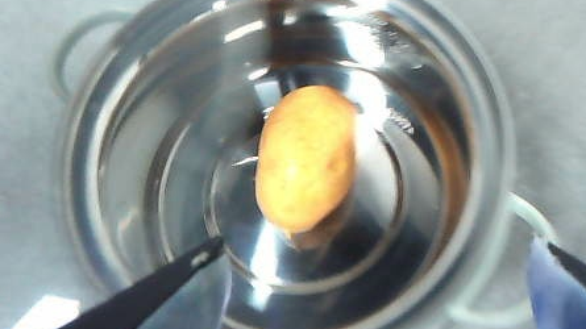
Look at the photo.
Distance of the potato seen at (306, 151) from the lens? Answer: I'd estimate 13.1 inches.
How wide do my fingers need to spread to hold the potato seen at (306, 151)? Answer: 2.2 inches or so.
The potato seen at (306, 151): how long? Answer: Roughly 3.4 inches.
